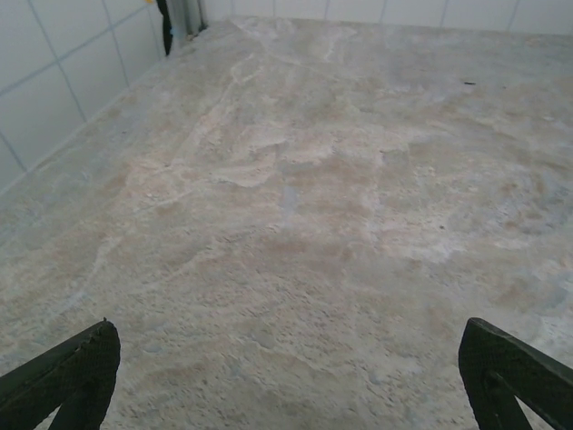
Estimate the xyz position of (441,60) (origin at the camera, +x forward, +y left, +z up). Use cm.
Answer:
(36.1, -15.8, 15.7)

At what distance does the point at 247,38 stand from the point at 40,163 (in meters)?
0.272

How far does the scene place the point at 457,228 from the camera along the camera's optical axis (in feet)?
0.643

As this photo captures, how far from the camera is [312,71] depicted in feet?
1.134

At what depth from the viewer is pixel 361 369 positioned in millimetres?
142

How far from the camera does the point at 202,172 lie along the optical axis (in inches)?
9.23

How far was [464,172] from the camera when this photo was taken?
0.757ft

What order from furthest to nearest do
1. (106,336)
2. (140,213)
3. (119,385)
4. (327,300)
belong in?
(140,213) > (327,300) > (119,385) > (106,336)

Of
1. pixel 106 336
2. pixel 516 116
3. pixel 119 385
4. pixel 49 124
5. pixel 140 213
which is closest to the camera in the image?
pixel 106 336

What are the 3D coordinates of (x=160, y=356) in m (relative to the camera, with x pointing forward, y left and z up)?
(0.146, 0.052, -0.059)

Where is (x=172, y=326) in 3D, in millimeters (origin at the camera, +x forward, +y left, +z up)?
(156, 50, -49)

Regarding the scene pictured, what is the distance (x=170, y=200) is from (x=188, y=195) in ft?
0.037

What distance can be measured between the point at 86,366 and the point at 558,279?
0.199 m

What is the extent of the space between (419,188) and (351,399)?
5.31 inches

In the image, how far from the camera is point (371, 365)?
0.469 ft

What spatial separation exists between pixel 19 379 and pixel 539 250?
0.218 m

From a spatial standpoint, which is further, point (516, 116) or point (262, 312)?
point (516, 116)

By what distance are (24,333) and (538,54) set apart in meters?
0.488

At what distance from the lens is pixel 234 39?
1.359 ft

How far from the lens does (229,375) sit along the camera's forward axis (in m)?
0.140

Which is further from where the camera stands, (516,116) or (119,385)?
(516,116)

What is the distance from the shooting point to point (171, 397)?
0.441 ft

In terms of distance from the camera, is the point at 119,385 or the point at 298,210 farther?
the point at 298,210
